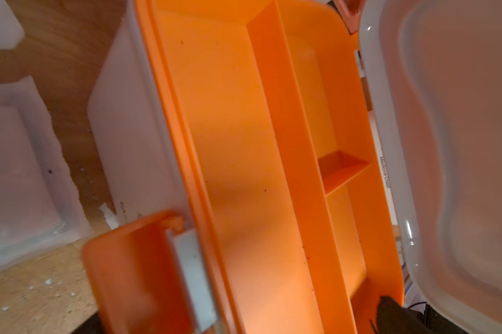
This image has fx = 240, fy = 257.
You're looking through the wrist camera. How would you move to aim straight at the orange latch @ (135, 290)?
1.6 inches to the left and 0.6 inches up
